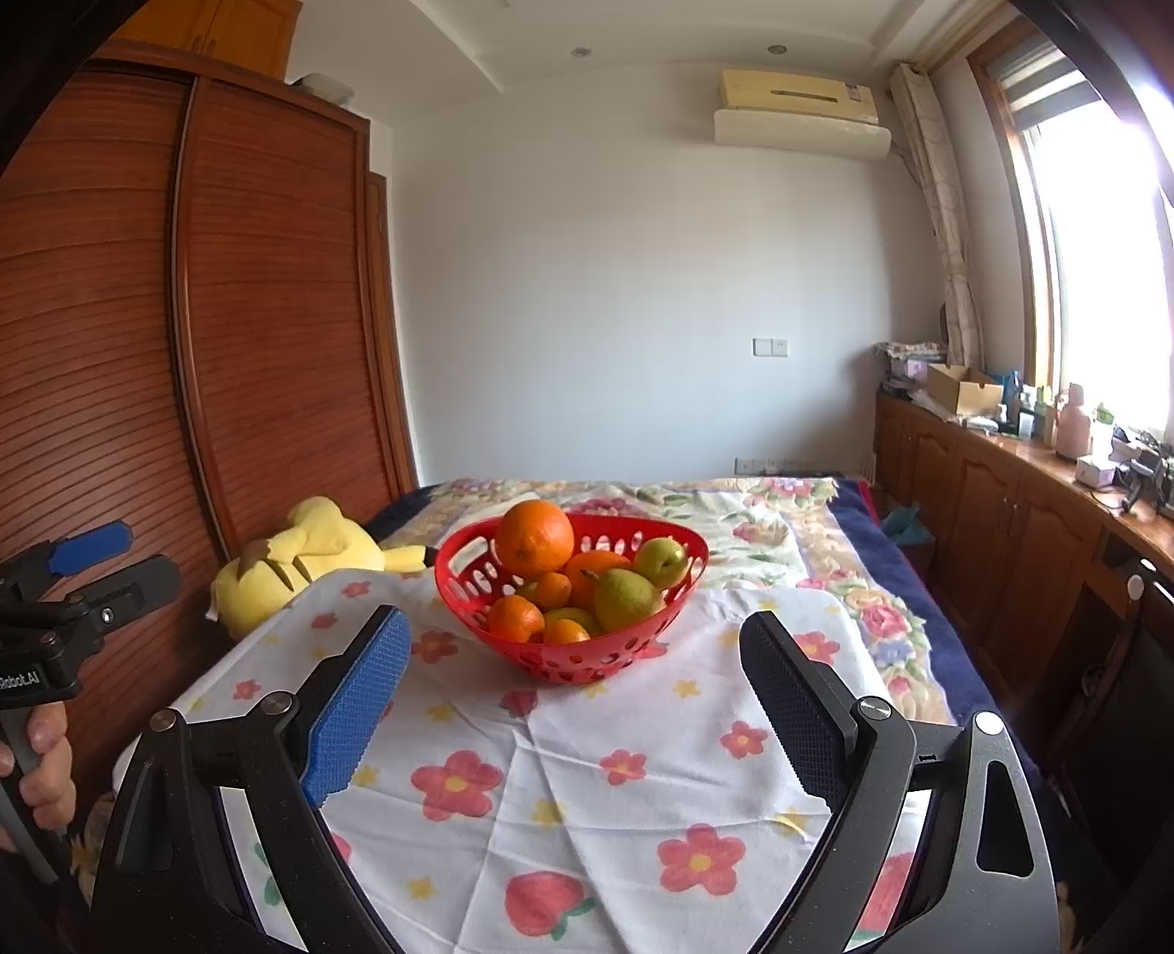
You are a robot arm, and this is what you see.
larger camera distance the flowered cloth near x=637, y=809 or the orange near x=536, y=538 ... The orange
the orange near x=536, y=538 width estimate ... 0.07 meters
